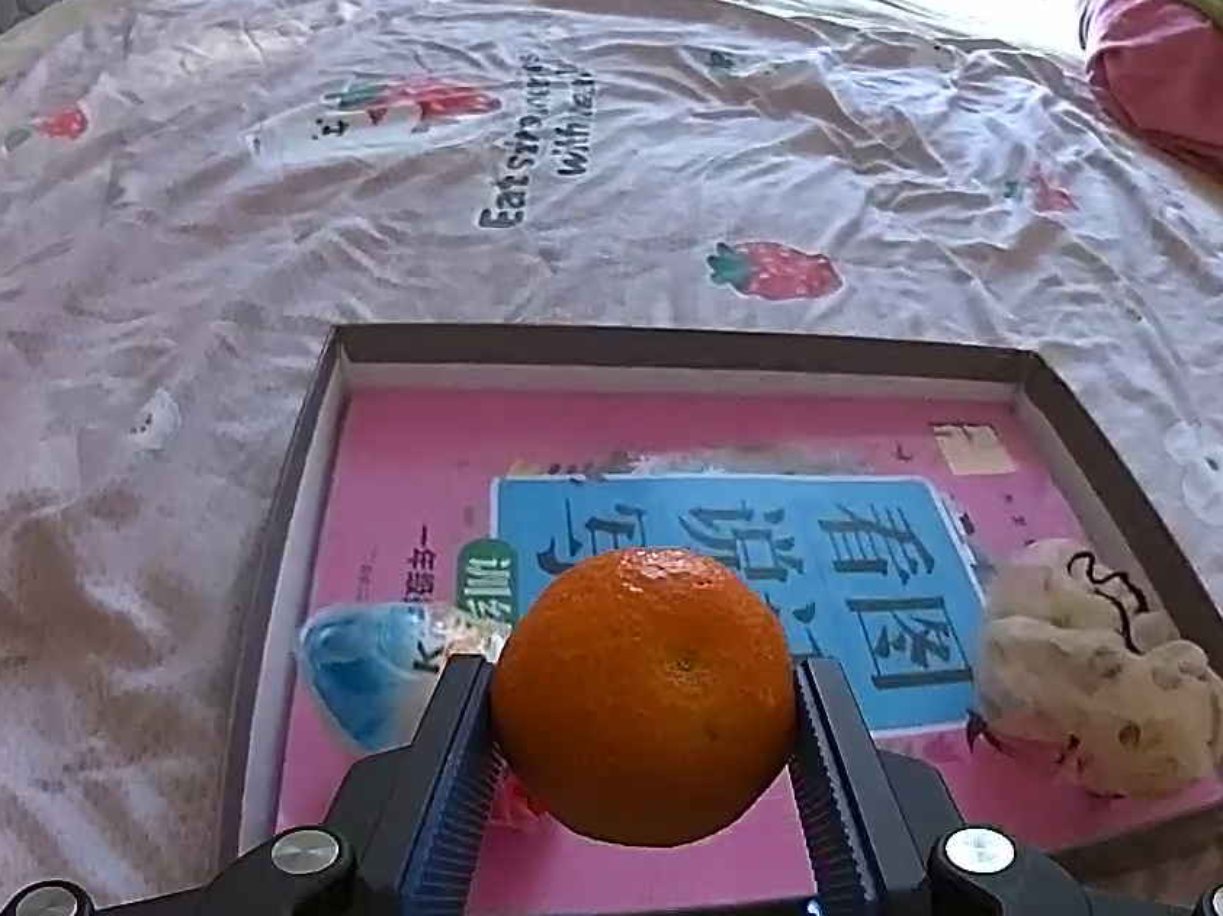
Judging sizes from this photo as if everything were the same distance away, would you underestimate or overestimate the size of the orange at (647, 687) relative to the blue-and-white wrapped sweet?
Overestimate.
To line the cream scrunchie up vertically with the orange at (647, 687) in the picture, must the cream scrunchie slide to the left?
Yes.
Moving the cream scrunchie which way, right or left, would make it more off-centre in the picture?
Right.
If x were measured rightward from the left edge, which of the blue-and-white wrapped sweet and the image centre would have the higher x, the object or the centre?
The centre.
Seen from the camera, is the motion left or right when the hand shifts sideways from where the blue-and-white wrapped sweet is to where the orange at (647, 687) is?
Right.
